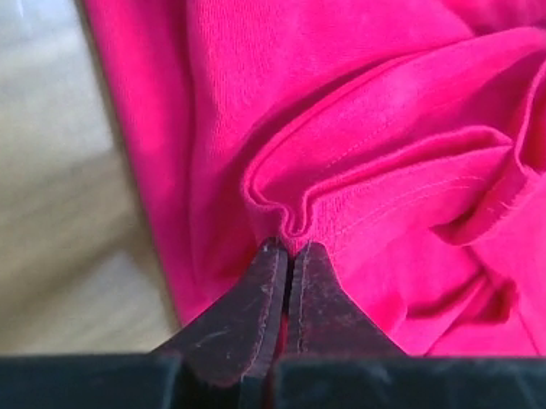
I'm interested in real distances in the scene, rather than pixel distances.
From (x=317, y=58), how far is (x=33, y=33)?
0.08 m

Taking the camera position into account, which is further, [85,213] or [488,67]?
[488,67]

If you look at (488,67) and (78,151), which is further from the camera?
(488,67)

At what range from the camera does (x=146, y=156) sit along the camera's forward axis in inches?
6.52

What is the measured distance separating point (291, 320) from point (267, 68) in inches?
3.56

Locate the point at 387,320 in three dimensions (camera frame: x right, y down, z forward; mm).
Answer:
(47, 47, 231)

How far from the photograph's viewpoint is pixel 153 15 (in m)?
0.16

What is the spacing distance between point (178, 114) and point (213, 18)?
0.03 metres

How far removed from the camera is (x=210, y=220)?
169 mm

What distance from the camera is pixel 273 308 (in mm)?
97

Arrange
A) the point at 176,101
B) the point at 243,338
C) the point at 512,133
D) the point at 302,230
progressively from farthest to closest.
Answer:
the point at 512,133 → the point at 176,101 → the point at 302,230 → the point at 243,338

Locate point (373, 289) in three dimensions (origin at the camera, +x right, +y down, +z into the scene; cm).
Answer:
(4.1, 3.5, 22.8)

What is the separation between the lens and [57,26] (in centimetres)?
15.1

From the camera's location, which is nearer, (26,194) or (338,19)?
(26,194)

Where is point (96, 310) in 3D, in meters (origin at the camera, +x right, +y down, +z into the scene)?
(-0.051, 0.031, 0.170)

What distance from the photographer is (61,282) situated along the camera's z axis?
0.16 metres

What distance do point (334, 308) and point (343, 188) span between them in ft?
0.21

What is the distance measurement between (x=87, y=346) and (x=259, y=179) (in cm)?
7.1

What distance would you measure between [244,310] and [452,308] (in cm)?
18.6

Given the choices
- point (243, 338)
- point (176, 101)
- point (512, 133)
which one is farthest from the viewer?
point (512, 133)

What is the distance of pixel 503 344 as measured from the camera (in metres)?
0.28

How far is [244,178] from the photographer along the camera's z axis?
0.515 ft

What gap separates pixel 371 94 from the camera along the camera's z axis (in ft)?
0.58
